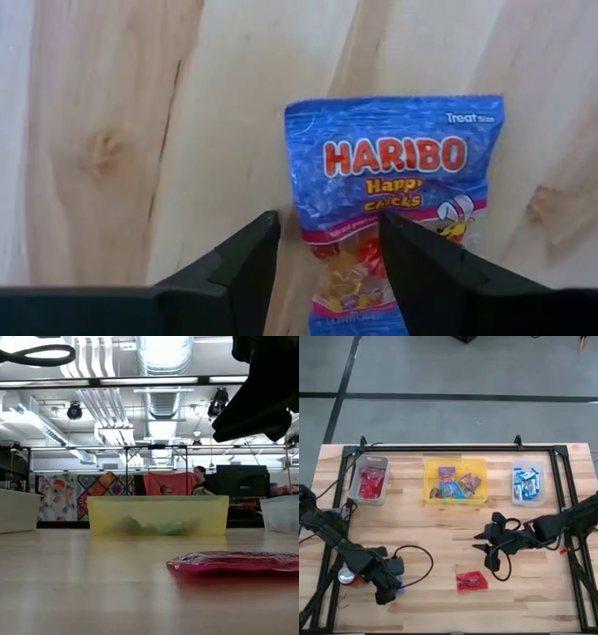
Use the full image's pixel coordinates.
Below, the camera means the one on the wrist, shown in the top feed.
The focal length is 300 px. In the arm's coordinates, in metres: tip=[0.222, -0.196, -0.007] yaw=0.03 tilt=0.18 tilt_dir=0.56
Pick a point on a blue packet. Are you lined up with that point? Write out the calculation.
Blue packet: at (393, 195)
Where the gripper would land: (329, 223)
Error right in the picture ≈ 0.018 m
Error up in the picture ≈ 0.012 m
Picture right, in the arm's axes = (cos(yaw), sin(yaw)) = (cos(0.03), sin(0.03)) = (1.000, 0.030)
Picture up, in the arm's axes = (-sin(yaw), cos(yaw)) = (-0.030, 1.000)
Move = error right * picture right + error up * picture up = 0.018 * (1.000, 0.030) + 0.012 * (-0.030, 1.000) = (0.018, 0.013) m
New position = tip + move = (0.222, -0.196) + (0.018, 0.013) = (0.240, -0.183) m
Distance to move = sqrt(0.018^2 + 0.013^2) = 0.022 m
Lined up (within 0.02 m)? 0.022 >= 0.02, so no
